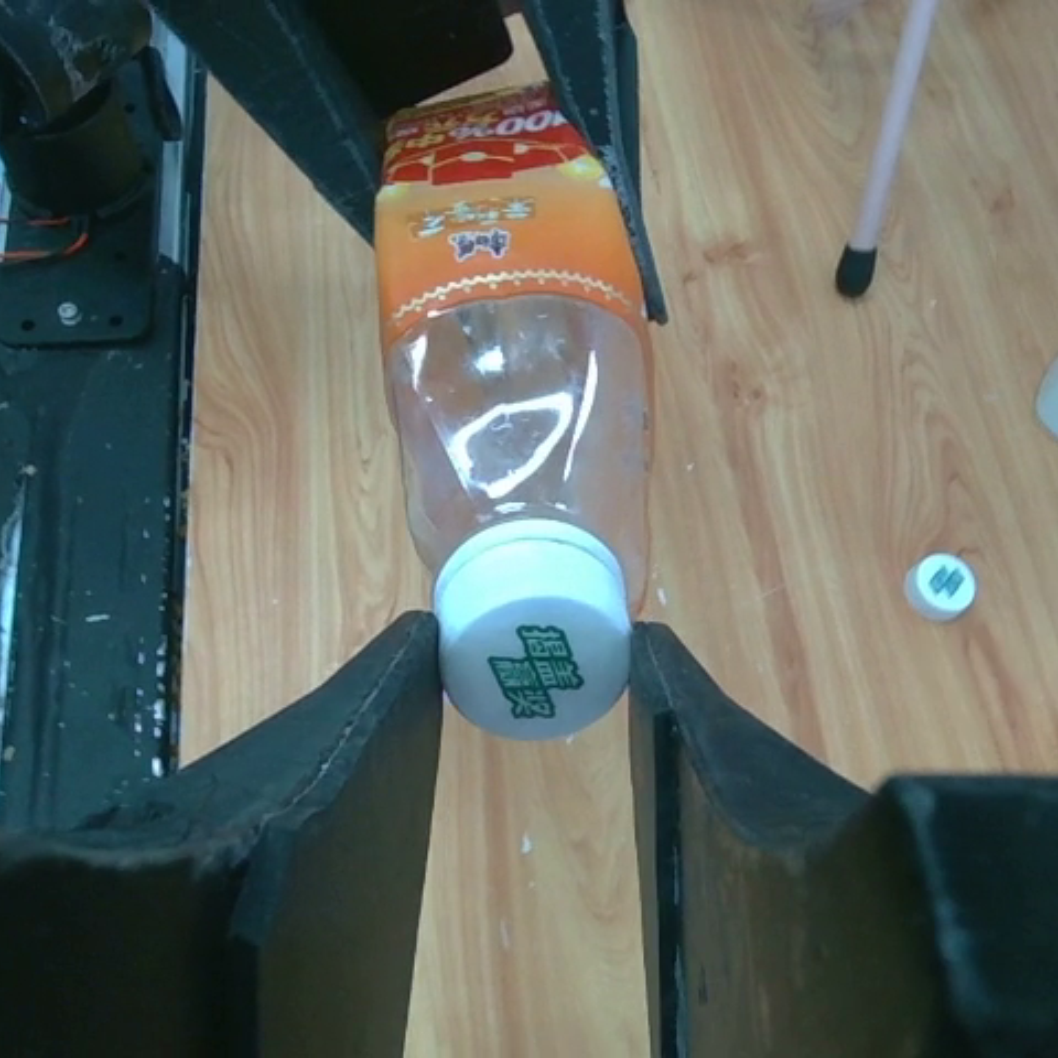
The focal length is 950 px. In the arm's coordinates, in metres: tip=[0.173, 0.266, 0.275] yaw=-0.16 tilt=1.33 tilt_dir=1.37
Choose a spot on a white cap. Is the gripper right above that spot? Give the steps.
White cap: at (525, 589)
Going straight down, the gripper lands at: (534, 637)
Error right in the image: about -0.002 m
Error up in the image: about 0.001 m
Image right, in the arm's axes = (cos(yaw), sin(yaw)) = (cos(-0.16), sin(-0.16)) = (0.987, -0.159)
Image up, in the arm's axes = (-sin(yaw), cos(yaw)) = (0.159, 0.987)
Move = error right * image right + error up * image up = -0.002 * (0.987, -0.159) + 0.001 * (0.159, 0.987) = (-0.002, 0.001) m
Goal = tip + move = (0.173, 0.266) + (-0.002, 0.001) = (0.171, 0.267) m
Distance to move = sqrt((-0.002)^2 + 0.001^2) = 0.002 m
Lined up (within 0.02 m)? 0.002 < 0.02, so yes
